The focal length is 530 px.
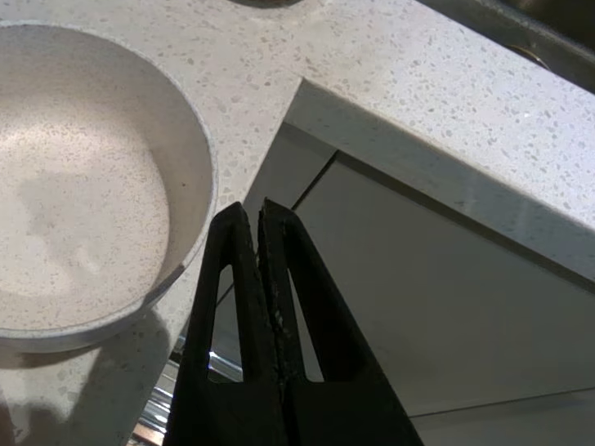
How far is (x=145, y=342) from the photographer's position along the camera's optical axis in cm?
20.8

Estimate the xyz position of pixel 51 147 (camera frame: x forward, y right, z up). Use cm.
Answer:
(22.0, -10.7, 3.3)

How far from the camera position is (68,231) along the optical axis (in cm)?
21.1

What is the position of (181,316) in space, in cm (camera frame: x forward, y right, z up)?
(21.5, -4.9, -3.9)

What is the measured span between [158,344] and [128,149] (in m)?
0.085

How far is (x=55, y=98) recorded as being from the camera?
0.212m

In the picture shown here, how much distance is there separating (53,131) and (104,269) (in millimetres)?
66

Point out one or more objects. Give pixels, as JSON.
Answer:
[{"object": "countertop", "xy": [430, 104]}]

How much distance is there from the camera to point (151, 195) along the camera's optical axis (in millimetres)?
225

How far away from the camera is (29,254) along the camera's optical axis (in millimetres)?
202

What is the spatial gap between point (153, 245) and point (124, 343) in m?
0.042

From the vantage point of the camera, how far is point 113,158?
0.226 meters

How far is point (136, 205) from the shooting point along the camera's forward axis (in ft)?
0.730

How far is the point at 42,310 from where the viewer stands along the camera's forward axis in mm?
194
